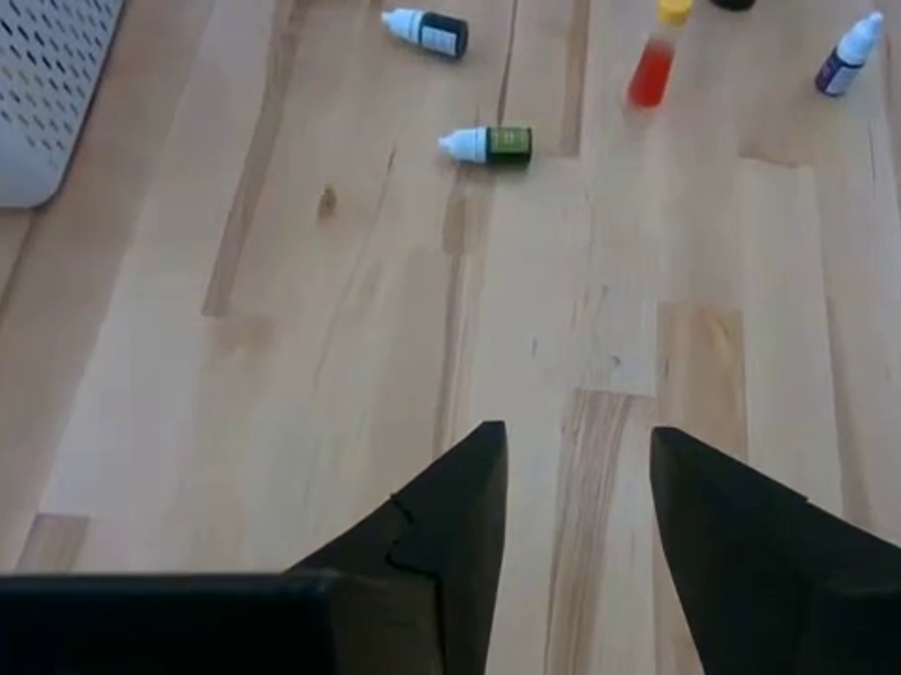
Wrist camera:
Q1. The white cap at (x=464, y=143) sits on which side of the fingers, left or right?
A1. left

Q2. Tell me the sideways distance I'd have to cover to line up with the small white-capped bottle at (x=430, y=29). Give it in m.
A2. left: 0.063

Q3. Relative to the hand, does the small dropper bottle at (x=652, y=75) fall on the left or right?
A3. right

Q4. After going 0.6 m forward, am I still short of the small white-capped bottle at (x=430, y=29)? True or false?
A4. False

Q5. up or down, tool frame, gripper line to the small dropper bottle at (x=652, y=75), how far
Give it in m.
A5. up: 0.079

Q6. What's the vertical misalignment between the gripper heading and the small white-capped bottle at (x=430, y=29), seen in the wrist cam? Give it in m.
A6. up: 0.104

